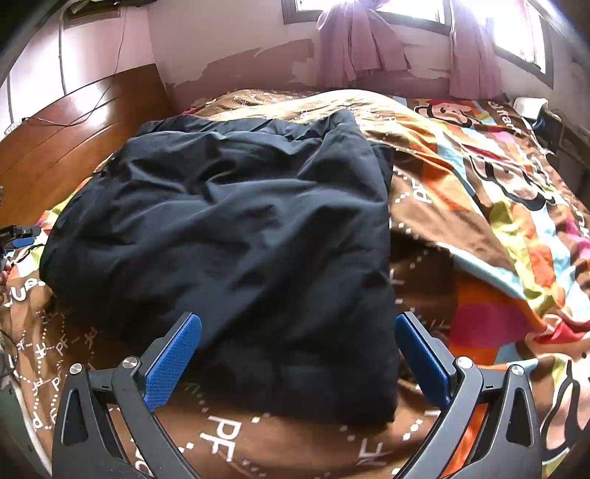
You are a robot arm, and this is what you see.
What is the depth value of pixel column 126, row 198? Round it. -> ~6 inches
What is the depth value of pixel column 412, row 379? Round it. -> ~5 inches
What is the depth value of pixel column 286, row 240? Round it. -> ~6 inches
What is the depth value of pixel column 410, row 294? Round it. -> ~7 inches
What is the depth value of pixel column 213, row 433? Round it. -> ~4 inches
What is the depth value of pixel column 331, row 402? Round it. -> ~5 inches
